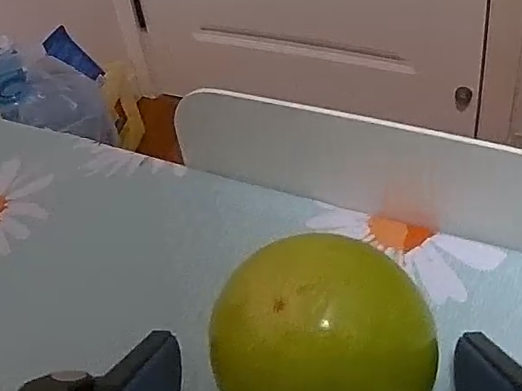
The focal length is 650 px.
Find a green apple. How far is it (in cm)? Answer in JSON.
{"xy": [321, 348], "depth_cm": 12.7}
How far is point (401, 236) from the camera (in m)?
0.201
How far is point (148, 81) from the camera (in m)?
1.538
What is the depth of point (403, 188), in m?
0.197
